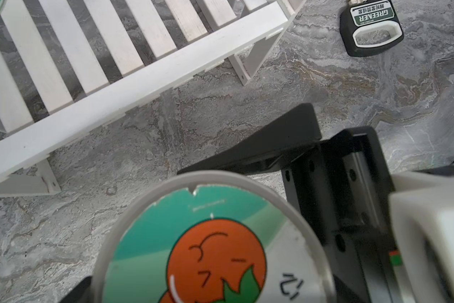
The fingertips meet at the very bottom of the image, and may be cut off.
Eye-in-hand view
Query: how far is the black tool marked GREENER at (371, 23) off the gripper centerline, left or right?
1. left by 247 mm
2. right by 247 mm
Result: 2
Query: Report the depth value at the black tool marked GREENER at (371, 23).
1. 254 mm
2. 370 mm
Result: 2
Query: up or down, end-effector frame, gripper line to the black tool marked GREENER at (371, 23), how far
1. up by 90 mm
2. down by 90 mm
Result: 1
